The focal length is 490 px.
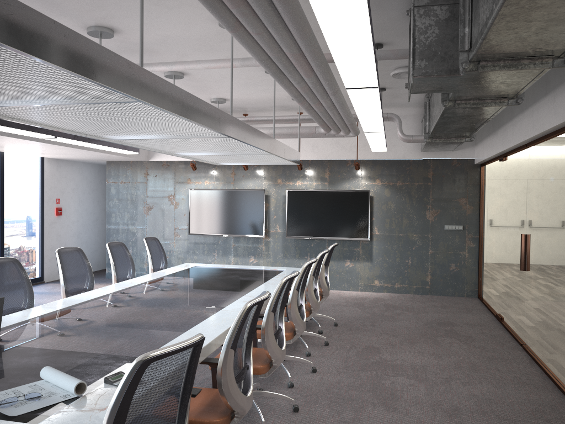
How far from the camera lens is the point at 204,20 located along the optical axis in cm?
443

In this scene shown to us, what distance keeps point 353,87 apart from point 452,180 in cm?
647

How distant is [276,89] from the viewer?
7.16 m

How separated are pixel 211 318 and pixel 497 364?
10.6 feet

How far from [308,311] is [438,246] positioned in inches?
169

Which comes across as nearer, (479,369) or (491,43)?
(491,43)

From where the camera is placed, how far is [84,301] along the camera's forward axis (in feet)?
15.2

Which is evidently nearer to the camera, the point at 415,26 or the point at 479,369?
the point at 415,26

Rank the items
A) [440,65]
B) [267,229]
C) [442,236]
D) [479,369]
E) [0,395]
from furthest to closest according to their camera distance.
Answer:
[267,229], [442,236], [479,369], [440,65], [0,395]

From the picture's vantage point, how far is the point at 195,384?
4570mm

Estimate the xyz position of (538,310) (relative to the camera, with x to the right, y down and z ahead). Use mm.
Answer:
(2784, 1070, 5314)

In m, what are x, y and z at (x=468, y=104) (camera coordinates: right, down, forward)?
(1.71, -0.99, 4.52)

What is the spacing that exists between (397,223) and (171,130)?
6.01 m

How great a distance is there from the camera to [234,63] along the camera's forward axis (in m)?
5.08

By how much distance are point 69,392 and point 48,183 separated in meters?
8.62

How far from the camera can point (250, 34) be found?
3.30m

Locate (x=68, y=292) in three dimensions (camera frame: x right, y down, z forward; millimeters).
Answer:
(-2357, 883, 5381)

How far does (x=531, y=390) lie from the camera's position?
453 cm

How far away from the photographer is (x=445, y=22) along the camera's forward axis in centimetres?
368

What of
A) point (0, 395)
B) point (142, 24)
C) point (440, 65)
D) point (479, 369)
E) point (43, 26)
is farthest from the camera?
point (479, 369)

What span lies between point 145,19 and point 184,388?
11.4 ft

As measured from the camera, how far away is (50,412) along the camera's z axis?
2.22 meters

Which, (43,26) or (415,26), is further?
(415,26)
